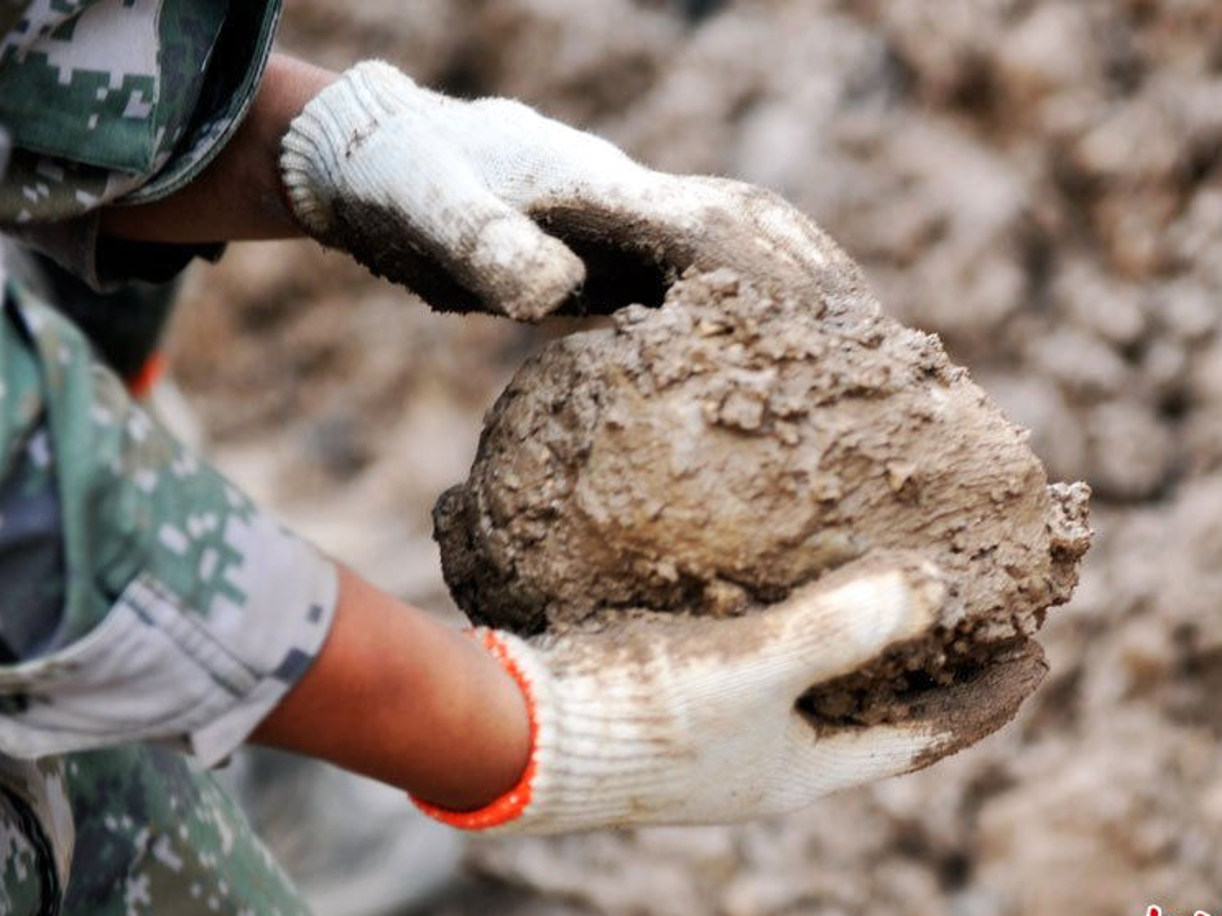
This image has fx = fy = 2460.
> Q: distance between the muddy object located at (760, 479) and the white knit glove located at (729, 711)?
80 millimeters
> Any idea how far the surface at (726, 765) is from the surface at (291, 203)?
243 millimeters
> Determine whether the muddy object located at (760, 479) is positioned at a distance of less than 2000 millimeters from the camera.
Yes
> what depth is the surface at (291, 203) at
831 millimeters
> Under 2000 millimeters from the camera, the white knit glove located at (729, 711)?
Yes
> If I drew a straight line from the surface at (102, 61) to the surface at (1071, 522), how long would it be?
345 millimeters
